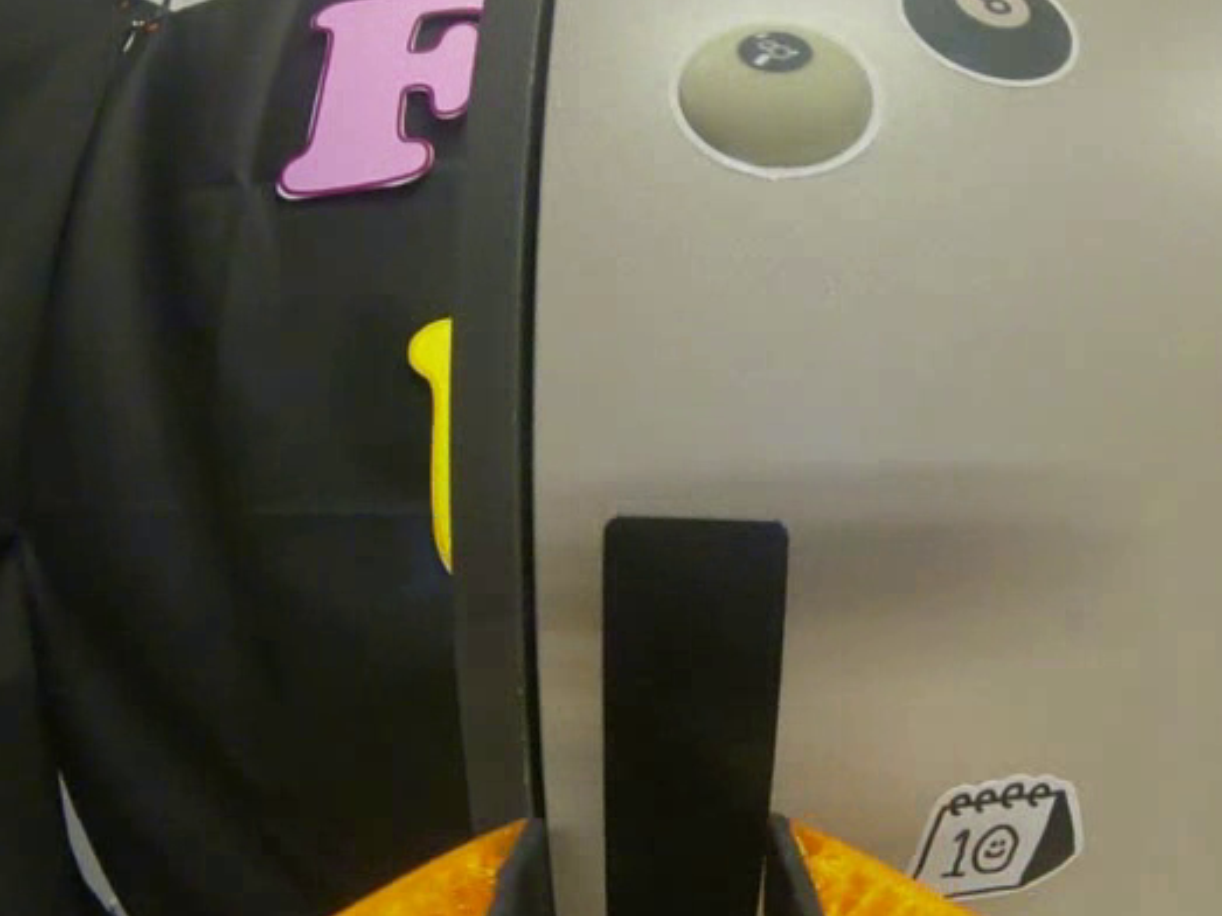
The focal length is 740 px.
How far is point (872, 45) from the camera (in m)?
0.133
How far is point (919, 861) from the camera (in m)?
0.153
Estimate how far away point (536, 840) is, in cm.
14.3
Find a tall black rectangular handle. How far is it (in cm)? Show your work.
Location: (690, 781)
Opposite edges: (603, 781), (772, 781)
Span in the image = 772 − 603 = 169 px
True span ≈ 3.4 cm
Distance from the camera = focal length × true span / span in the image = 740 × 3.4 / 169 = 14.9 cm
